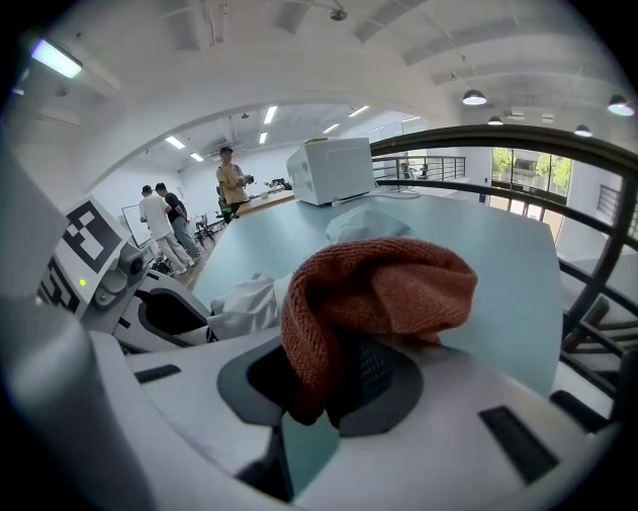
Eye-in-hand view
Is the rust-red cloth at [377, 300] out past 0.04 m from the camera?

yes

Distance from camera to the surface at [266, 111]: does it exceed 2 m?

yes

is the surface at [208, 293] further away than 0.1 m from cam

yes

What margin of depth does the surface at [255, 167] have over the surface at [461, 214] (m)? Just the number.

4.72

whether the surface at [275, 173] is farther from the viewer than the surface at [429, 171]

yes

How far is the surface at [328, 213] from where the picture was taken (m)? Just the number.

0.54

